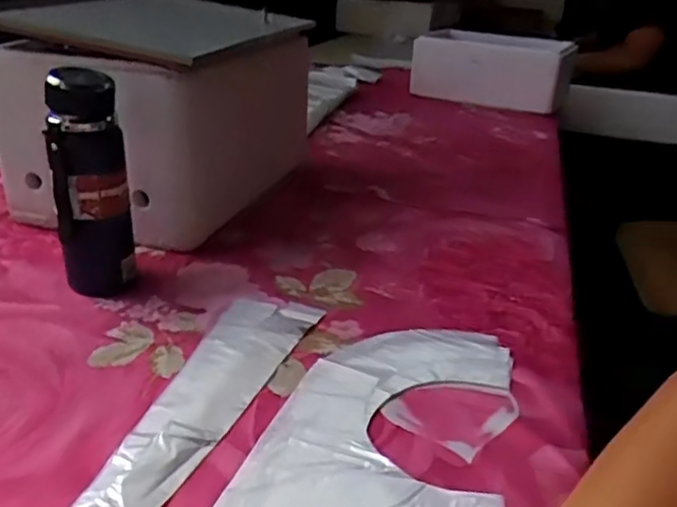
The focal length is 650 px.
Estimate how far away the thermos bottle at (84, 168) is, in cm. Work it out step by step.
Edge pixels: (72, 66), (106, 296)
Real span: about 25.1 cm
Span in pixels = sqrt((106 - 72)^2 + (296 - 66)^2) = 232 px
Distance from the camera = focal length * real span / span in pixels = 650 * 25.1 / 232 = 70.3 cm
